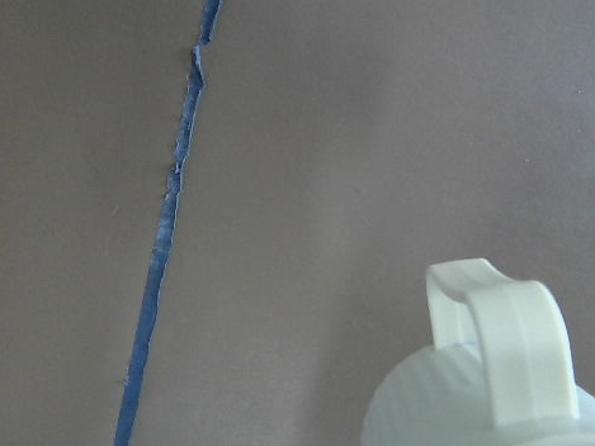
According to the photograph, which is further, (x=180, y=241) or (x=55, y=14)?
(x=180, y=241)

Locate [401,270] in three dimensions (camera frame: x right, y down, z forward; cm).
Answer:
(6.8, 3.1, 38.5)

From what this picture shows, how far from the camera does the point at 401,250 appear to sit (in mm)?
380

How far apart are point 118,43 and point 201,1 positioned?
4.7 centimetres

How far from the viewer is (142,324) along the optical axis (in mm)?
361

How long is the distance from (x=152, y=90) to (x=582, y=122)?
0.885ft

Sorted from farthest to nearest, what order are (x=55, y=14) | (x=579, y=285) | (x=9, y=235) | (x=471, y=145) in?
(x=579, y=285), (x=471, y=145), (x=9, y=235), (x=55, y=14)

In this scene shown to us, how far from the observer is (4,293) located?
33.8cm

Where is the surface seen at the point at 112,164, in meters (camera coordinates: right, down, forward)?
(-0.100, -0.032, 0.327)

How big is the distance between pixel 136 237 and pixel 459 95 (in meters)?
0.21

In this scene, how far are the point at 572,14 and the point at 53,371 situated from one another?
14.97 inches

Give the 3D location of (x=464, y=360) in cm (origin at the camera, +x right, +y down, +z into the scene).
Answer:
(5.1, 4.2, 17.6)

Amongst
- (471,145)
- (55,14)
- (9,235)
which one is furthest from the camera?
(471,145)

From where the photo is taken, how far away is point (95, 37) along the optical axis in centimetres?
30.6

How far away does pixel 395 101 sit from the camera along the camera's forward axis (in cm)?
34.8

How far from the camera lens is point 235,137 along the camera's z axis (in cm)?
33.6

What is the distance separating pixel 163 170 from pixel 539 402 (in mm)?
241

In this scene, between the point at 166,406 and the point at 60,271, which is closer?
the point at 60,271

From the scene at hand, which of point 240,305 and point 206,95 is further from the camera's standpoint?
point 240,305

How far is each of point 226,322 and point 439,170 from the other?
0.539 feet

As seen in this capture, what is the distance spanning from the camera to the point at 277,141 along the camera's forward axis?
34.1 cm

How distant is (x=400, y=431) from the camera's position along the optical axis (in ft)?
0.56

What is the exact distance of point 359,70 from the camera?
0.34m
